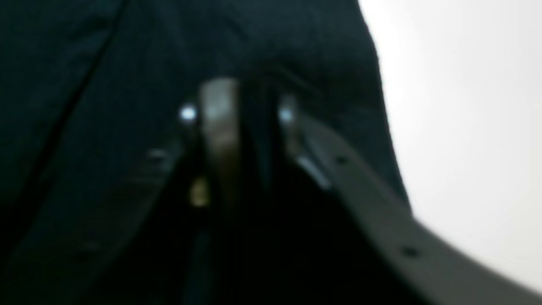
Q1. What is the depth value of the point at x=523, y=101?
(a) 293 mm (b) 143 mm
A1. b

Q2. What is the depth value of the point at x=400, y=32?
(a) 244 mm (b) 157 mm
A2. b

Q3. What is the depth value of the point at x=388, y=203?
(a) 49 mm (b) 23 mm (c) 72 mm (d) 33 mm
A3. c

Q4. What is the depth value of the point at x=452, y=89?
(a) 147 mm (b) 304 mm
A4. a

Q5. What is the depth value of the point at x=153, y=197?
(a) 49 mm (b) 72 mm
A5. b

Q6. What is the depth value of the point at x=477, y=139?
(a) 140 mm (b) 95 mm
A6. a

